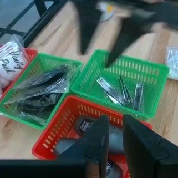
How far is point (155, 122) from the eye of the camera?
0.321 m

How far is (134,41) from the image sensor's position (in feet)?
0.705

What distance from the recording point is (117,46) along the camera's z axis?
0.217m

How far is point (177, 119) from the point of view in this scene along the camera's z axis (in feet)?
1.038

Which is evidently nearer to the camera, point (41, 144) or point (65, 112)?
point (41, 144)

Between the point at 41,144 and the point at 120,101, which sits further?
the point at 120,101

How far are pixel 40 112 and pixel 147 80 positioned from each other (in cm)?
21.7

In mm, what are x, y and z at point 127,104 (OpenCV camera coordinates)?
(75, 29, 341)

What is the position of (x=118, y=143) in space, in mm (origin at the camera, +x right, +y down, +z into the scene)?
(46, 83, 270)

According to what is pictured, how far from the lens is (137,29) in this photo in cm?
19.6

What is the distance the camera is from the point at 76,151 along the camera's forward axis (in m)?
0.063

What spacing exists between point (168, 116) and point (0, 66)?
360mm

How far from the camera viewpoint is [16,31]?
2.086m

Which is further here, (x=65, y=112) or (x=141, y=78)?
(x=141, y=78)

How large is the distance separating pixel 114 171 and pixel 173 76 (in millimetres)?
218

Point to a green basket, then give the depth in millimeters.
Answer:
(155,77), 345 millimeters

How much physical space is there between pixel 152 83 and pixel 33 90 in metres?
0.228

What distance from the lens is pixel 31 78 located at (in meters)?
0.332
